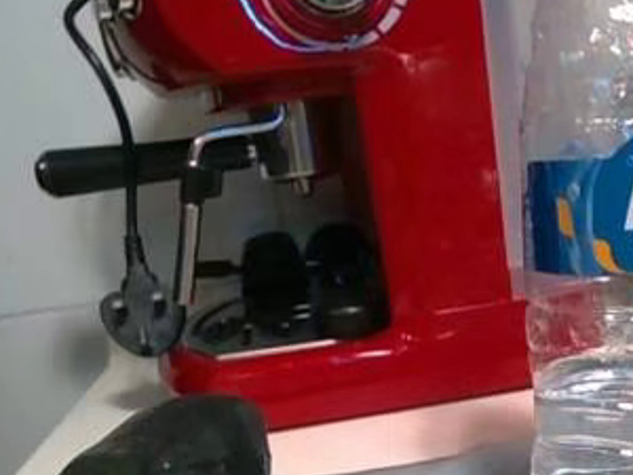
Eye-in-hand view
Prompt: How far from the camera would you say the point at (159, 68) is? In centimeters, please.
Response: 46.5 centimeters, roughly.

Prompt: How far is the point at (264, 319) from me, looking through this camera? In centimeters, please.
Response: Approximately 54.8 centimeters.

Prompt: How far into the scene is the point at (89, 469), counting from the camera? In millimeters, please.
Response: 77 millimeters.

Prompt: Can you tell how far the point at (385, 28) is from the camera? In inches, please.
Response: Depth: 17.1 inches.

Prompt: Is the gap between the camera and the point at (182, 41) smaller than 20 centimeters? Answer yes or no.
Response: No.

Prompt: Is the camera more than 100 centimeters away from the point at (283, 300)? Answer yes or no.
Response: No.

